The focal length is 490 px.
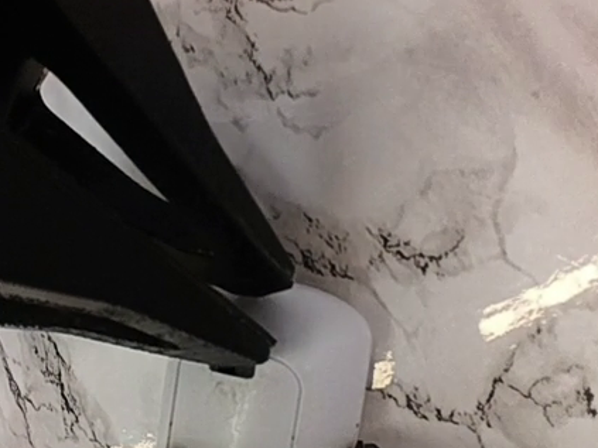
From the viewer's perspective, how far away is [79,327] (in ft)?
0.245

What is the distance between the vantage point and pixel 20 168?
43 mm

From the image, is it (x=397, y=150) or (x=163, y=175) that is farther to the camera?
(x=397, y=150)

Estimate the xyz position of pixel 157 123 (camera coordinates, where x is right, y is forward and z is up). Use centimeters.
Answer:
(-1.9, 6.4, 1.4)

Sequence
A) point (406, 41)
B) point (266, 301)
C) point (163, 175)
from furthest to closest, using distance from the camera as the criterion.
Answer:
point (406, 41)
point (266, 301)
point (163, 175)

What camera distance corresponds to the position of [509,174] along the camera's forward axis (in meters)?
0.104

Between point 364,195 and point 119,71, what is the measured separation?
0.224 feet

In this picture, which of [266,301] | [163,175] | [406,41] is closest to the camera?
[163,175]

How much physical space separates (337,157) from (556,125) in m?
0.054

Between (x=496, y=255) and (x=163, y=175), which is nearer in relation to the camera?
(x=163, y=175)

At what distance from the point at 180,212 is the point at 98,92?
34 millimetres

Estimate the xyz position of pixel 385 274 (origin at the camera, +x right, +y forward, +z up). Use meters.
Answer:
(0.019, 0.108, -0.011)

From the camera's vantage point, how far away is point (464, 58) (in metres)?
0.112

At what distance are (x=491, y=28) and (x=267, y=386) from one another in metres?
0.100

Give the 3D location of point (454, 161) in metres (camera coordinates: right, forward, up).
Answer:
(0.036, 0.108, 0.014)

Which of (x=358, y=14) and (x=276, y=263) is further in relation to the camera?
(x=358, y=14)

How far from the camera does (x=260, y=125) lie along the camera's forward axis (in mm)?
124

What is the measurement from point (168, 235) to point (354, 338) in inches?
1.64

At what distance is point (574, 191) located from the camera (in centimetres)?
9.9

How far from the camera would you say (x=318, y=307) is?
3.81 inches

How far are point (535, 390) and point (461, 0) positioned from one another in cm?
9.7

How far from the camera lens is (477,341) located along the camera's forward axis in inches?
3.92

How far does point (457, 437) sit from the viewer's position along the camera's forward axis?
3.79 inches
